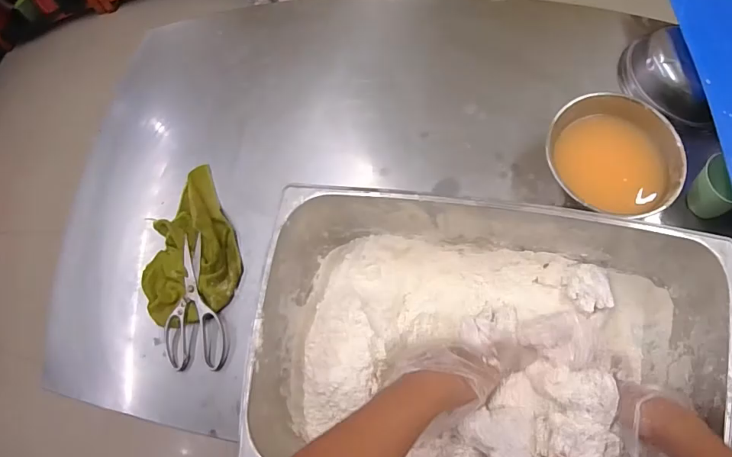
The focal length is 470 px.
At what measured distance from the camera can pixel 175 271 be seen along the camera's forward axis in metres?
0.67

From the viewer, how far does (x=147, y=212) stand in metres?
0.75

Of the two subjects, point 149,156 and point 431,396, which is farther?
point 149,156

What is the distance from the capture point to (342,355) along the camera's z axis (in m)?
0.52

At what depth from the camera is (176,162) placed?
2.572 feet

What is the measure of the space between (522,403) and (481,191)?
0.998 ft

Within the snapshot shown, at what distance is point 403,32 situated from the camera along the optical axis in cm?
82.0

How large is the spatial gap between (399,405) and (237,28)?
0.85 metres

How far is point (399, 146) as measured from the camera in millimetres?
712

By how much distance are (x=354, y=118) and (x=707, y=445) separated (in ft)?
2.20

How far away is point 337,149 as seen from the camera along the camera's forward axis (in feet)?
2.43

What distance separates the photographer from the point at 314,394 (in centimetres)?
53.2

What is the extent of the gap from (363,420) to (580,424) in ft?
0.77

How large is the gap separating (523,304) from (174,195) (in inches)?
23.17

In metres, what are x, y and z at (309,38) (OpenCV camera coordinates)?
(-0.128, -0.367, 0.865)

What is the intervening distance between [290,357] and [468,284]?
0.24m

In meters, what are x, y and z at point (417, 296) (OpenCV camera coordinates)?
(0.066, 0.086, 0.596)

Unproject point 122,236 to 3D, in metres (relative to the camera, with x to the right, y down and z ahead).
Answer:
(-0.432, -0.004, 0.746)

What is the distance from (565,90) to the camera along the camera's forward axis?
2.290 ft
